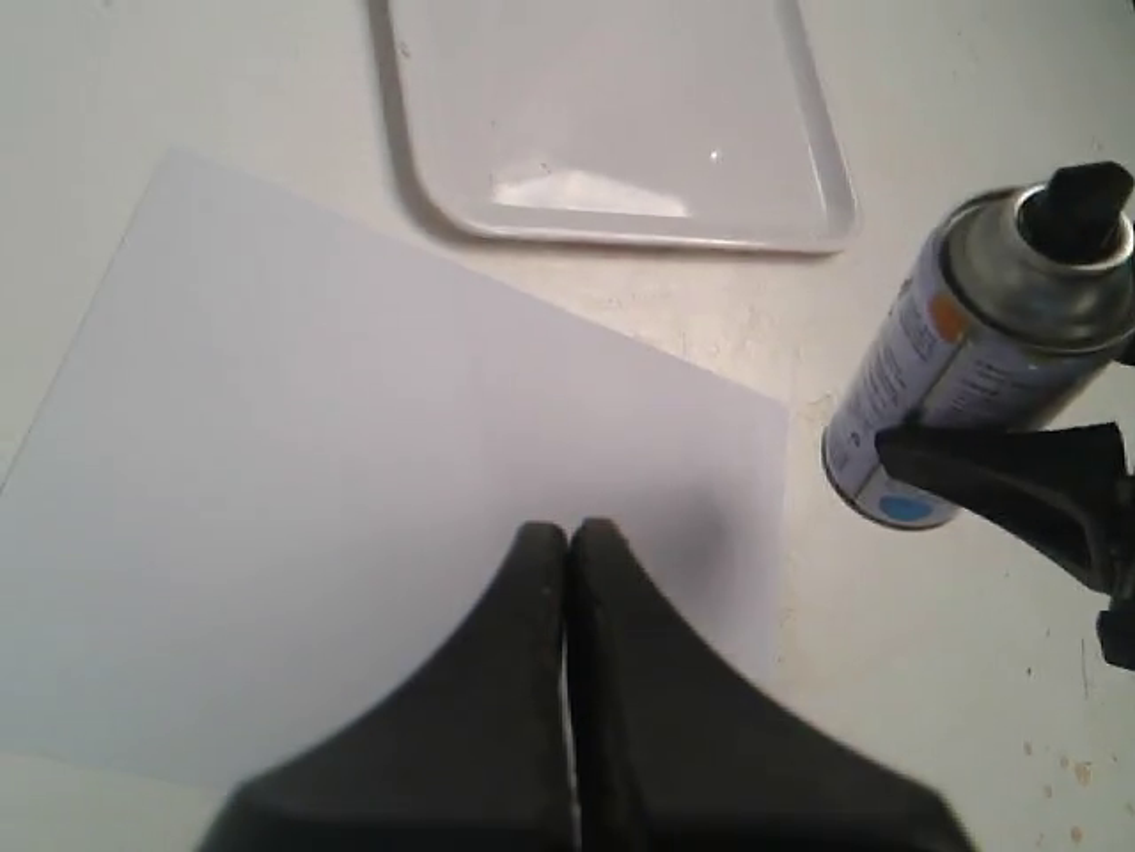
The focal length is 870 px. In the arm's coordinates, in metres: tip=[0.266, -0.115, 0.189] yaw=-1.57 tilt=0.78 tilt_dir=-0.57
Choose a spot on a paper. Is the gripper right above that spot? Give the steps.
Paper: at (391, 462)
Where the gripper would land: (272, 630)
Gap right in the image ~ 0.039 m
Gap up in the image ~ 0.061 m
Image right, in the arm's axes = (cos(yaw), sin(yaw)) = (cos(-1.57), sin(-1.57)) = (0.001, -1.000)
Image up, in the arm's axes = (-sin(yaw), cos(yaw)) = (1.000, 0.001)
Move = gap right * image right + gap up * image up = 0.039 * (0.001, -1.000) + 0.061 * (1.000, 0.001) = (0.061, -0.039) m
Target = tip + move = (0.266, -0.115) + (0.061, -0.039) = (0.327, -0.154) m
Length of the move = sqrt(0.061**2 + (-0.039)**2) = 0.072 m
Lined up (within 0.02 m)? 0.072 >= 0.02, so no
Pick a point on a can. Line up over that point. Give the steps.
Can: at (958, 373)
Where the gripper would land: (272, 630)
Gap right in the image ~ 0.150 m
Gap up in the image ~ 0.069 m
Image right, in the arm's axes = (cos(yaw), sin(yaw)) = (cos(-1.57), sin(-1.57)) = (0.001, -1.000)
Image up, in the arm's axes = (-sin(yaw), cos(yaw)) = (1.000, 0.001)
Move = gap right * image right + gap up * image up = 0.150 * (0.001, -1.000) + 0.069 * (1.000, 0.001) = (0.069, -0.150) m
Target = tip + move = (0.266, -0.115) + (0.069, -0.150) = (0.335, -0.265) m
Length of the move = sqrt(0.069**2 + (-0.150)**2) = 0.165 m
Already lined up (within 0.02 m)? 0.165 >= 0.02, so no
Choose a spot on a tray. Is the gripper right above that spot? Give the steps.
Tray: at (612, 205)
Where the gripper would land: (272, 630)
Gap right in the image ~ 0.145 m
Gap up in the image ~ 0.200 m
Image right, in the arm's axes = (cos(yaw), sin(yaw)) = (cos(-1.57), sin(-1.57)) = (0.001, -1.000)
Image up, in the arm's axes = (-sin(yaw), cos(yaw)) = (1.000, 0.001)
Move = gap right * image right + gap up * image up = 0.145 * (0.001, -1.000) + 0.200 * (1.000, 0.001) = (0.200, -0.145) m
Target = tip + move = (0.266, -0.115) + (0.200, -0.145) = (0.466, -0.260) m
Length of the move = sqrt(0.200**2 + (-0.145)**2) = 0.247 m
Lined up (within 0.02 m)? 0.247 >= 0.02, so no
